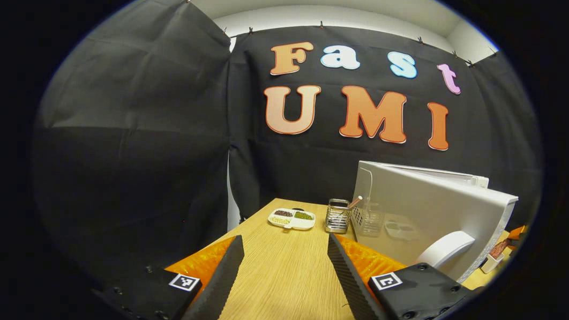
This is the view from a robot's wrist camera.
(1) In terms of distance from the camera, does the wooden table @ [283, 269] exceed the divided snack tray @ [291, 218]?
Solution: No.
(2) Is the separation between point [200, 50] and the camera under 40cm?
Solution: No.
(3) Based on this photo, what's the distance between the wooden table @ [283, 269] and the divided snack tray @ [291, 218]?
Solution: Approximately 274mm.
